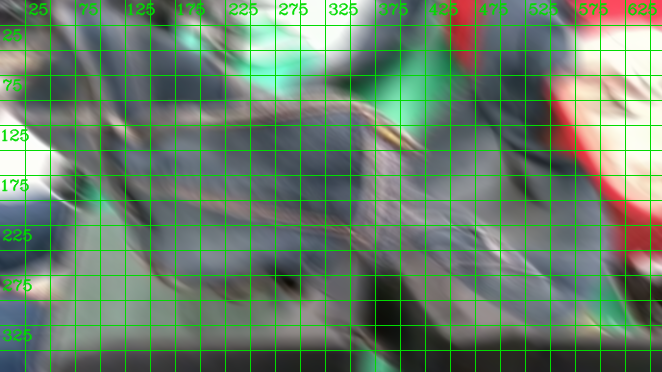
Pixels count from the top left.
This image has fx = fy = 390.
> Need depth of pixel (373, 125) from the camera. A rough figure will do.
102 mm
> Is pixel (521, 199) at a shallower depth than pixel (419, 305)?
No
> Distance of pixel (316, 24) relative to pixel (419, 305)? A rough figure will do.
758 mm
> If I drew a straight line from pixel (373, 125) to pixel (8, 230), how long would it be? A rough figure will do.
865 mm
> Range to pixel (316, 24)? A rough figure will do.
747 mm
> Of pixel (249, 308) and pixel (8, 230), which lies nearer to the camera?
Pixel (249, 308)
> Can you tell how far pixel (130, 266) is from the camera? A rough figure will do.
442 mm
